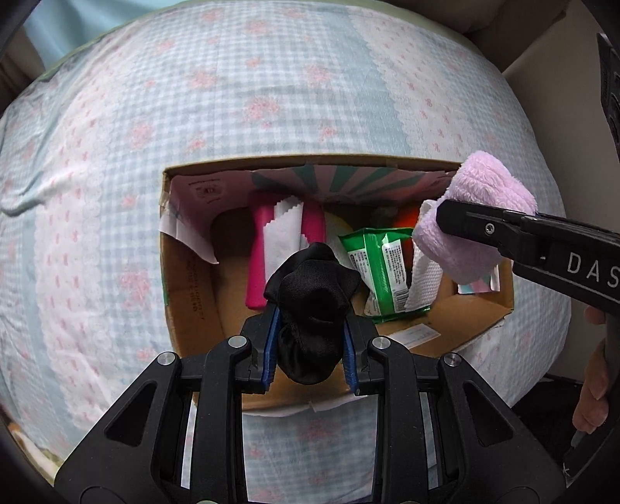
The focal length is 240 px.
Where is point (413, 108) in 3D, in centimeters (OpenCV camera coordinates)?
(16.4, -20.5, 31.6)

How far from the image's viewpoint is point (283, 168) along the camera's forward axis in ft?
0.552

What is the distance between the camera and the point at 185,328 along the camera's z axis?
139mm

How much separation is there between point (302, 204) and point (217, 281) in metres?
0.118

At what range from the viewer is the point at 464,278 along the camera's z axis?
114 mm

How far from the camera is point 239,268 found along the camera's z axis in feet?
0.764

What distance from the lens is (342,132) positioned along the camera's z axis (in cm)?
28.4

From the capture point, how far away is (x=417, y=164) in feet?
0.610

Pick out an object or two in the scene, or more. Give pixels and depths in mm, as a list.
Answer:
- open cardboard box (186, 279): 161 mm
- white zigzag-edged cloth (283, 233): 176 mm
- blue-checked bedsheet (233, 97): 266 mm
- green packet (384, 268): 207 mm
- balled black sock (314, 302): 83 mm

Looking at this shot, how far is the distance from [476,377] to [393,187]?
0.631ft

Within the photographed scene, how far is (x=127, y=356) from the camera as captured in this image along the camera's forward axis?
193 mm

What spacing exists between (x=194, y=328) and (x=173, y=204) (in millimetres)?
92

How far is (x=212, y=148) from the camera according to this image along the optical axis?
25.1 cm

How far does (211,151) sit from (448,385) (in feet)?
0.956

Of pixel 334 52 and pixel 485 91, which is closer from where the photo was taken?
pixel 334 52

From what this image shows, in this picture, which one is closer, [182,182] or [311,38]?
[182,182]

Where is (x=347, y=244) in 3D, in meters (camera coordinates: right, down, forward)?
(0.036, 0.007, 0.225)

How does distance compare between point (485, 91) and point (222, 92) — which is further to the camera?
point (485, 91)
